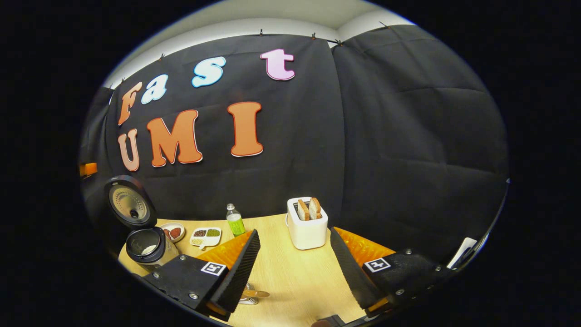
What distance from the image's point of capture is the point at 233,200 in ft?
2.53

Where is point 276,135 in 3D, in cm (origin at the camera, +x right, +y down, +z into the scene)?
(-8.2, -18.9, 75.0)

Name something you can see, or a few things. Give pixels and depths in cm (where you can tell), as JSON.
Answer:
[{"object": "wooden spoon", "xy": [255, 294]}, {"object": "tabletop", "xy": [295, 277], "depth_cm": 34.2}]

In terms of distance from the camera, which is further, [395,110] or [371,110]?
[371,110]

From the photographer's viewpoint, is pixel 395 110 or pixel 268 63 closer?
pixel 395 110

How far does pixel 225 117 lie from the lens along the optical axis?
65.4cm

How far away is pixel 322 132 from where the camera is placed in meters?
0.81

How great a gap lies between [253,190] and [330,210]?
55.1 cm

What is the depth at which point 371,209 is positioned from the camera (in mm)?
709

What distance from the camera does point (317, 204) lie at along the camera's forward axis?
0.50m

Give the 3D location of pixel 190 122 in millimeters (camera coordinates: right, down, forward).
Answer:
(-535, -266, 602)

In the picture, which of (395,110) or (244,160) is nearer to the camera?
(395,110)

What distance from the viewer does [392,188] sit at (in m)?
0.58

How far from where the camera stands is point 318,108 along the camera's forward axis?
0.77m

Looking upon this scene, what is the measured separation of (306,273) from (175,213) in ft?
2.90

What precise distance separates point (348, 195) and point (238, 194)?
0.67 m

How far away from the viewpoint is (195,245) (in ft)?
1.51

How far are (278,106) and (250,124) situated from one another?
0.18m
